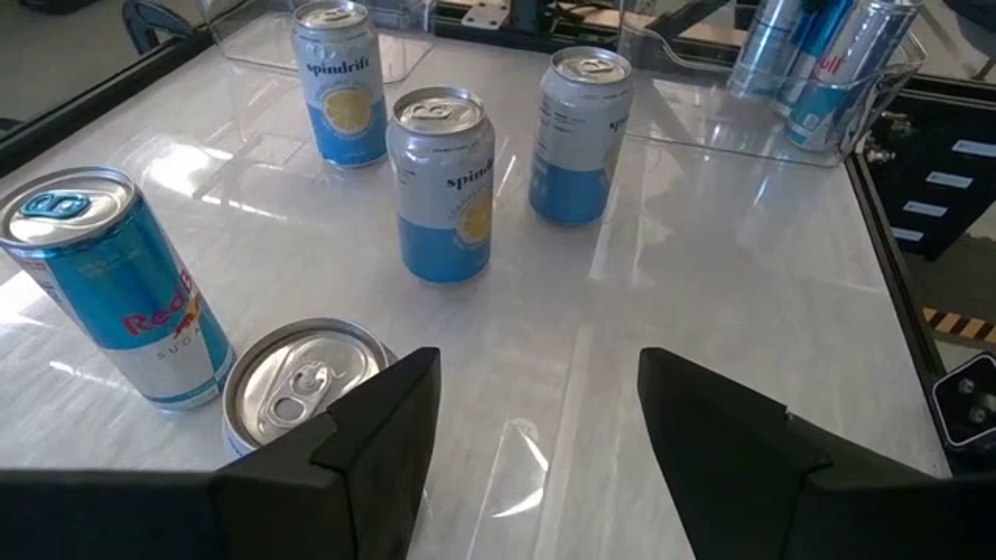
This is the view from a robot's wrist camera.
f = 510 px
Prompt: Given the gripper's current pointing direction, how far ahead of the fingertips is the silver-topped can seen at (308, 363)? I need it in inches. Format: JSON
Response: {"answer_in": 2.4}

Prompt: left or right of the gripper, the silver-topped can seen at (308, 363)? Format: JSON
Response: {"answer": "left"}

